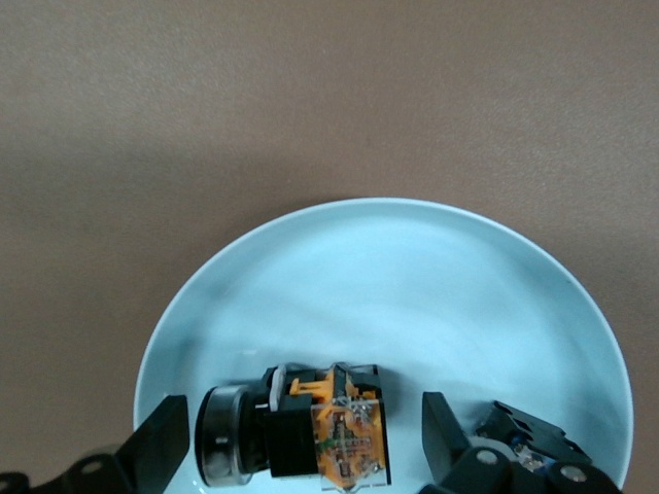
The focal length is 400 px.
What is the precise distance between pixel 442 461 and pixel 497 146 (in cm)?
10.8

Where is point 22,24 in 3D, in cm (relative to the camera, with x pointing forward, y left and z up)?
(14.2, 11.1, 8.1)

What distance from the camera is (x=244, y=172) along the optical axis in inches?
5.84

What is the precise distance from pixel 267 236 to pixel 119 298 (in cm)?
7.1

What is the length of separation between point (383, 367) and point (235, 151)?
0.101 m

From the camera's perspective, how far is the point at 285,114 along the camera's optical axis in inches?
5.66

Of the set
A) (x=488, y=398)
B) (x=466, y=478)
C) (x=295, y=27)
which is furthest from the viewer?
(x=488, y=398)

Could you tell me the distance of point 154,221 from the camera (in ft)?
0.502

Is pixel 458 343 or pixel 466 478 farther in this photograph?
pixel 458 343

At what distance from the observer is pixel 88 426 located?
172mm

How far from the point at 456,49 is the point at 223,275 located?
0.375 ft

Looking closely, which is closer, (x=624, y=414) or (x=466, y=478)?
(x=466, y=478)

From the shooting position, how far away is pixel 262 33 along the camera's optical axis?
13.9 centimetres

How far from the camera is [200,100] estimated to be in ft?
0.473

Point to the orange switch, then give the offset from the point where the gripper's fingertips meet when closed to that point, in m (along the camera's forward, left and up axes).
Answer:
(310, 424), offset (-0.030, -0.003, 0.004)

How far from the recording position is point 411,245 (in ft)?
0.484

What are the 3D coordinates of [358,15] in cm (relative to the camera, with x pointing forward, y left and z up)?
(13.7, -0.9, 8.1)

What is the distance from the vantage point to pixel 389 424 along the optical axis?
0.535ft
